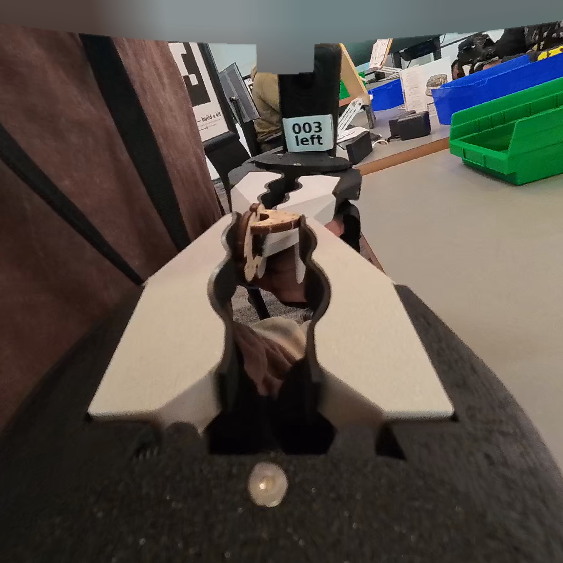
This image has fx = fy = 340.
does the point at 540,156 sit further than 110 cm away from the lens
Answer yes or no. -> no
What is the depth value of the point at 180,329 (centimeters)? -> roughly 8.1 cm
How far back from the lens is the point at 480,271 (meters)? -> roughly 0.384 m
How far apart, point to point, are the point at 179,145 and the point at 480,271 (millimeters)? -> roughly 344 mm
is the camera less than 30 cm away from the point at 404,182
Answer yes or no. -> no
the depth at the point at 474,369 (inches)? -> roughly 2.9 in
